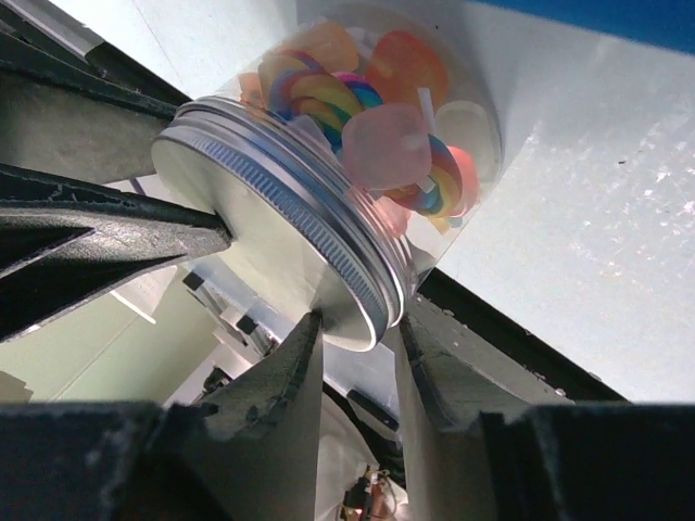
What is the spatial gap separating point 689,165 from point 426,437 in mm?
86

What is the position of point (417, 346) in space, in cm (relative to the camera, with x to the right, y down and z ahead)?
(1.6, 2.0, 10.5)

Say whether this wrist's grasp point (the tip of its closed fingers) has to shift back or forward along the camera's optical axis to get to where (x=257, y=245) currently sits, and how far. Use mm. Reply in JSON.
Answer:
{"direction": "back", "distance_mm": 24}

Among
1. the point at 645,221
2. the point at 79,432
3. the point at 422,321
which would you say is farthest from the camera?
the point at 422,321

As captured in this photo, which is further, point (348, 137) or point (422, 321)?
point (422, 321)

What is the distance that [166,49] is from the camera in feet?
0.750

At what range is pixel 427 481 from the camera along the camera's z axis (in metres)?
0.073

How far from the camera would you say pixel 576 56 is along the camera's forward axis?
10.0cm

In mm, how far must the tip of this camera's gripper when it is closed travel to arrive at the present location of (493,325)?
111

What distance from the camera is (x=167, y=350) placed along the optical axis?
181.2 cm

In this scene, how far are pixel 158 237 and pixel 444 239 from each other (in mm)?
80

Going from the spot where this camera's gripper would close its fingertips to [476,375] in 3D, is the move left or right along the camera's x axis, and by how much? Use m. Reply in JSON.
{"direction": "right", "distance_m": 0.021}

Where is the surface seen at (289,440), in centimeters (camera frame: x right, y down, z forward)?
(-0.9, 2.9, 7.6)

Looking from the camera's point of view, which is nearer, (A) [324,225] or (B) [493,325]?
(A) [324,225]

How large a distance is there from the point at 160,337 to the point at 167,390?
12.62 inches

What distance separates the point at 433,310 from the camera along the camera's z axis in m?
0.252

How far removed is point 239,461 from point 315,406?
0.205 ft

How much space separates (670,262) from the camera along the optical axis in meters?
0.125

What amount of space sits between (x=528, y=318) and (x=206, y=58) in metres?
0.181

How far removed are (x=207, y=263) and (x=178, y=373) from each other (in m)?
1.461

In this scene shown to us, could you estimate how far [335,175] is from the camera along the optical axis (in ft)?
0.341

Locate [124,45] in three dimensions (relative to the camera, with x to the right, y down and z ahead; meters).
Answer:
(-0.123, -0.118, 0.259)

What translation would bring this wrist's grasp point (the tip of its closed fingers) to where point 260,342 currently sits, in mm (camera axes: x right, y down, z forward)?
(-153, 122, 655)

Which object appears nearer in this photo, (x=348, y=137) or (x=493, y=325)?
(x=348, y=137)

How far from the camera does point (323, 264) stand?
0.340ft

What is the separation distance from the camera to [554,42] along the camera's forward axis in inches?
3.97

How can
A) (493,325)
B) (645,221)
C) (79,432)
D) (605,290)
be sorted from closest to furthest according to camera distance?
(79,432)
(645,221)
(605,290)
(493,325)
